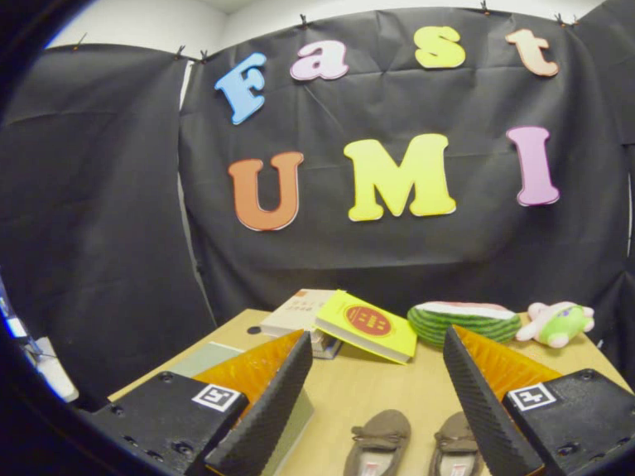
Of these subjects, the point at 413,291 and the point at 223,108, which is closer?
the point at 413,291

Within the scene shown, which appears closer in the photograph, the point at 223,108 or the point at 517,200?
the point at 517,200

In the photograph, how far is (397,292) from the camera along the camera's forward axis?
2.993ft

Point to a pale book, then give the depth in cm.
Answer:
[294, 310], 76.7 cm

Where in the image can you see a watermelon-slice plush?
(464, 322)

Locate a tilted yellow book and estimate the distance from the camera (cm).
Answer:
(366,324), 65.2 cm

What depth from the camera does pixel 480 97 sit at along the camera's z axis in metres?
0.69

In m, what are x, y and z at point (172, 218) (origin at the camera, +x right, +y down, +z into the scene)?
(-0.666, -0.093, 1.105)

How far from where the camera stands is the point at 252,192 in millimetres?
1061

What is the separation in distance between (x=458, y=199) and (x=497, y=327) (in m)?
0.49

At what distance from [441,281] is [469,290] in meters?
0.11

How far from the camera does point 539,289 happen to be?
28.49 inches

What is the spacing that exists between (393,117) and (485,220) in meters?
0.52

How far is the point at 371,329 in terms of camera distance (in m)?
0.64

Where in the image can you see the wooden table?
(370, 391)

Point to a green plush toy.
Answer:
[559,323]

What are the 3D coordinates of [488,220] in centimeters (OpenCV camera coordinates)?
(55.4, -6.3, 75.8)

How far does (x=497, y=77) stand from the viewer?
2.100 feet

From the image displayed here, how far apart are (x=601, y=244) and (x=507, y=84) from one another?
0.80 metres

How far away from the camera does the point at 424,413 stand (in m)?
0.39

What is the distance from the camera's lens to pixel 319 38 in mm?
858
